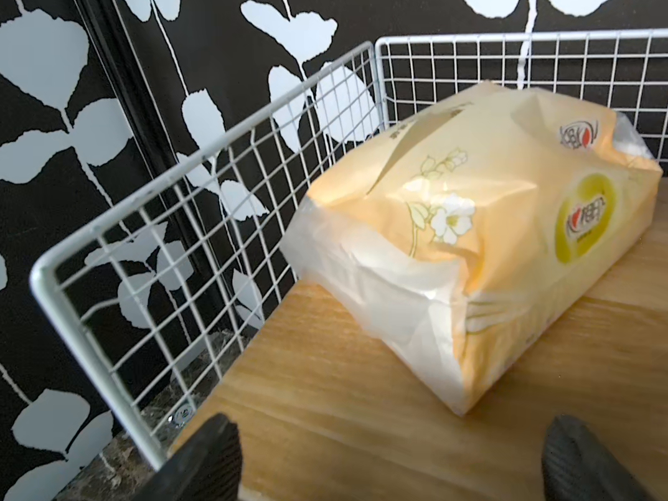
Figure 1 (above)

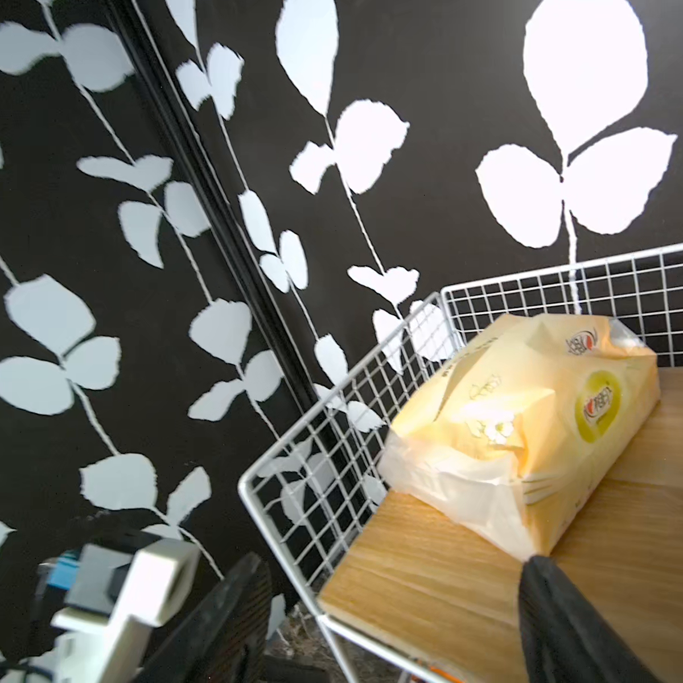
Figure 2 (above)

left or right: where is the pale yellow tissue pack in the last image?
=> right
